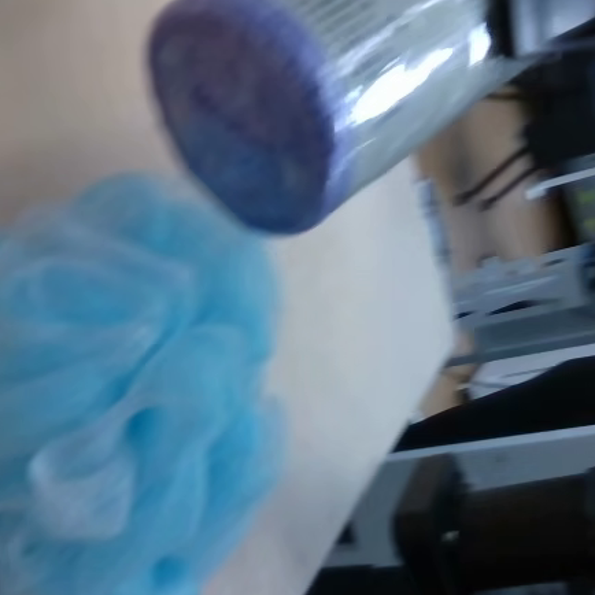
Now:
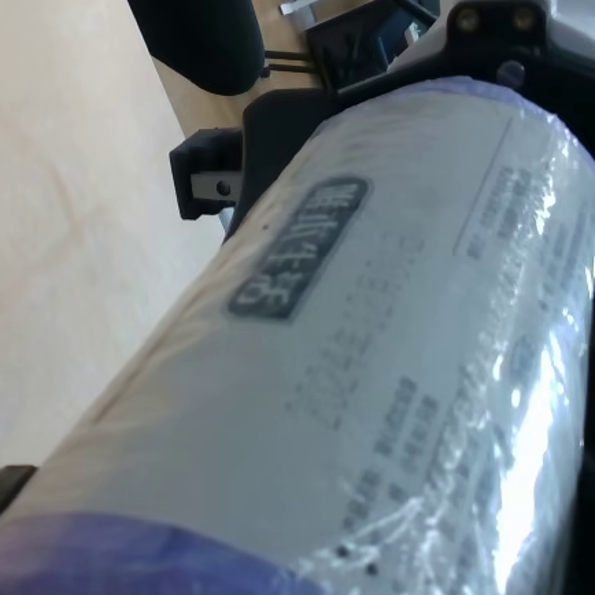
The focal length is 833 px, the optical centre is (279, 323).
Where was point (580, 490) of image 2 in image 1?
on the gripper
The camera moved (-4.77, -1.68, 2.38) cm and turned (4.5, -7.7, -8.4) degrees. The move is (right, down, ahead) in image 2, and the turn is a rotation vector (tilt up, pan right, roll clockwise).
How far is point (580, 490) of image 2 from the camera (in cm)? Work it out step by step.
In image 1: it moves with the camera, so can't triangulate
Estimated depth ~ 10.5 cm
